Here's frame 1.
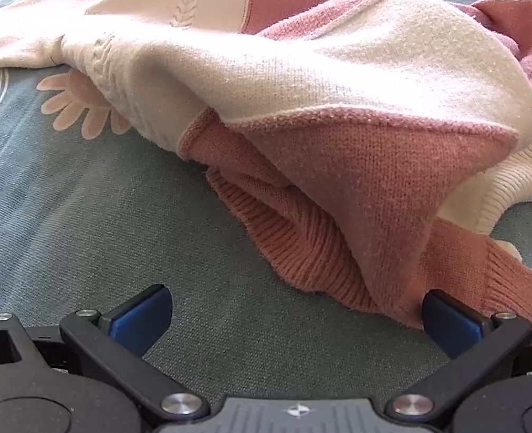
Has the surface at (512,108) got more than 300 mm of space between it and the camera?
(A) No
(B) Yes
(A)
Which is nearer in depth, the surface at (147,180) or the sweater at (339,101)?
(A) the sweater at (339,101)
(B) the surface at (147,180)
(A)
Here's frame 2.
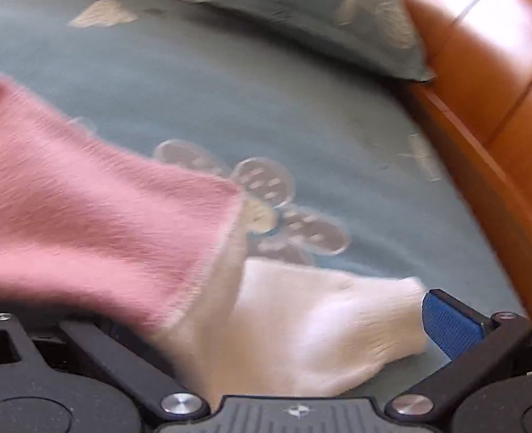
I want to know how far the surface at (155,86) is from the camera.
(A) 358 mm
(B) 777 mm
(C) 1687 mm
(A)
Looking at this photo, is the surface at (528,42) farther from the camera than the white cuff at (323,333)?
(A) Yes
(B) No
(A)
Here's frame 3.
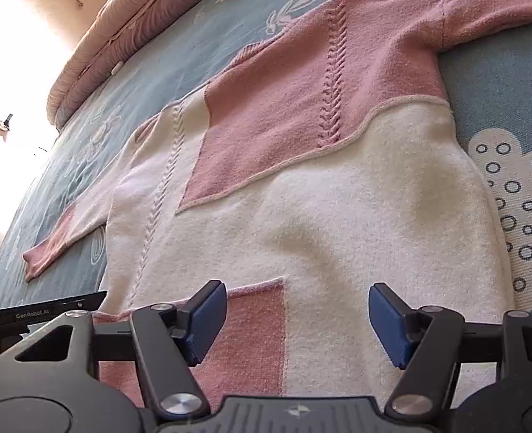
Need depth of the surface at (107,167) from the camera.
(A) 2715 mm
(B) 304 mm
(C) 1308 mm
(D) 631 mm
(D)
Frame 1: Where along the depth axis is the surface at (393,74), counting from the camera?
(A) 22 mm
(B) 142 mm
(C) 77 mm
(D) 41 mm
(B)
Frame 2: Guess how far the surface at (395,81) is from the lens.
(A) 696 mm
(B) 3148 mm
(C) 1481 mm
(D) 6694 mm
(A)
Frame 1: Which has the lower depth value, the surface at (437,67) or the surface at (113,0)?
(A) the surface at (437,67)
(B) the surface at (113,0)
(A)
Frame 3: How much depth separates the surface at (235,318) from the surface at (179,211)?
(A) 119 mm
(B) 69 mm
(A)
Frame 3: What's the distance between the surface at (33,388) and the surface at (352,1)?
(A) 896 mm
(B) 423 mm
(B)
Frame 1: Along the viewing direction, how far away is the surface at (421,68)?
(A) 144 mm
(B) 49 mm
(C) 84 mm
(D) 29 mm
(A)
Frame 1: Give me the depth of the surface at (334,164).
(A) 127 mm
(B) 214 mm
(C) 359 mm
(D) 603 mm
(A)
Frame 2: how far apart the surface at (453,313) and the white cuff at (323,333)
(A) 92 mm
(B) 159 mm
(A)
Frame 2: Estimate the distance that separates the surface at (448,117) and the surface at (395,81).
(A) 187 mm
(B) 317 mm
(A)
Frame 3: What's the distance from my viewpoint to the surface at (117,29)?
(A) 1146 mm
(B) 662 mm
(A)
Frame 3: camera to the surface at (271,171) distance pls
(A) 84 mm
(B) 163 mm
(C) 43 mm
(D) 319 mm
(D)
